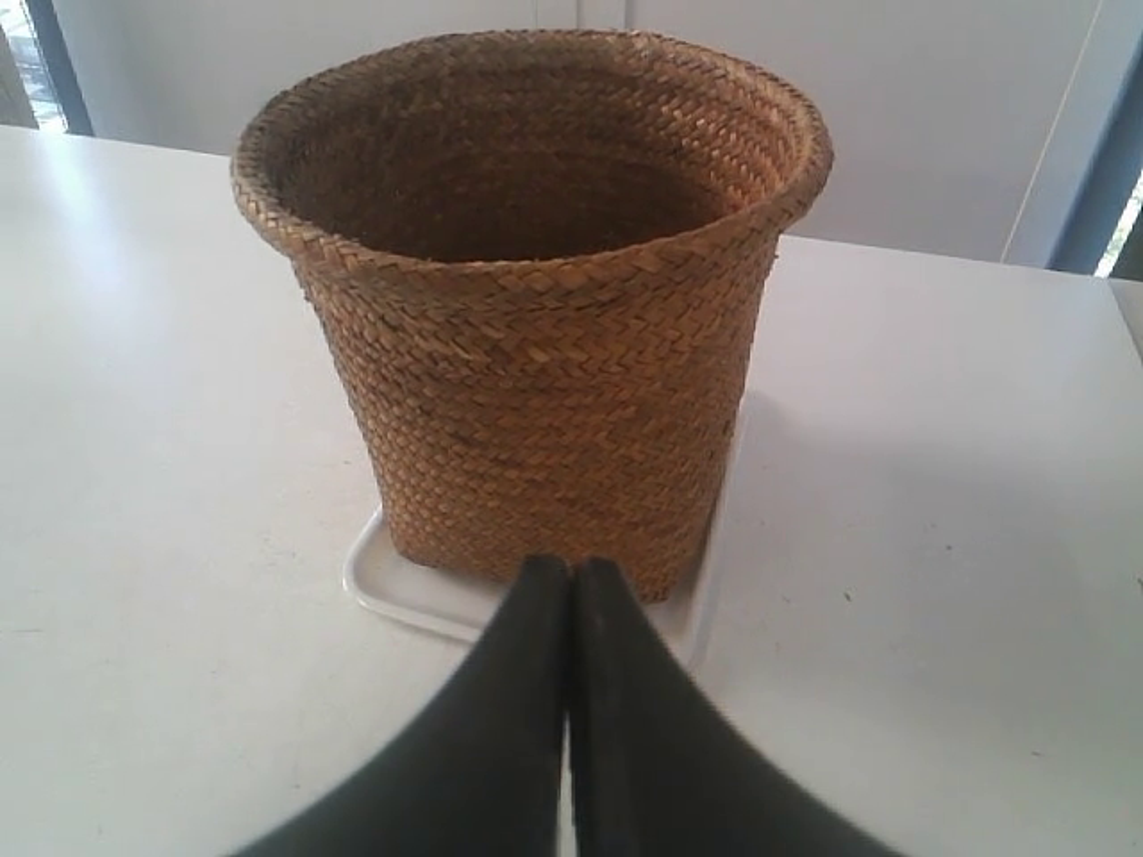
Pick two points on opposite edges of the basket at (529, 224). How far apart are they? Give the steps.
Actual size ~ 23.1 cm
Edges: (236, 197), (746, 367)
Apparent size = sqrt((746 - 236)**2 + (367 - 197)**2) = 538 px
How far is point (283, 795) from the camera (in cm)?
39.7
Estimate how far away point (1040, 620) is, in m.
0.469
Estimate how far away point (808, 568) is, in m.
0.496
